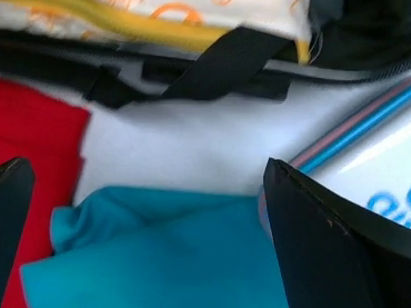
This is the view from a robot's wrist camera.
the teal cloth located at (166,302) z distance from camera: 31 centimetres
